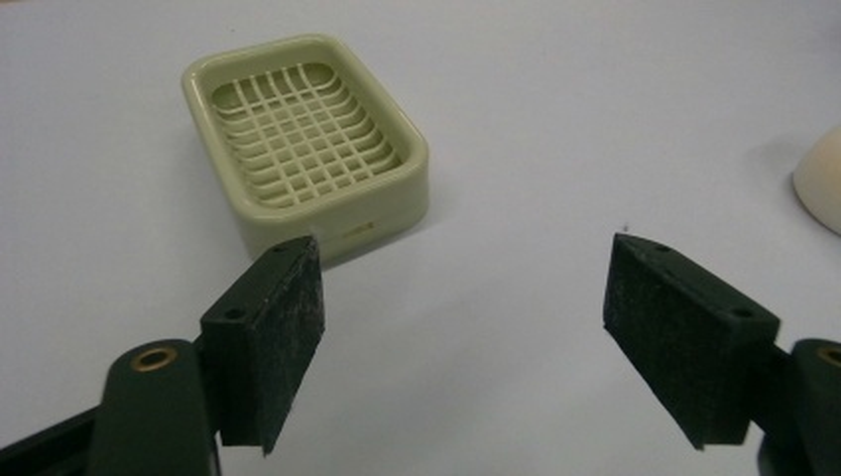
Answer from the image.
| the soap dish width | 8.3 centimetres |
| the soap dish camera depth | 20.2 centimetres |
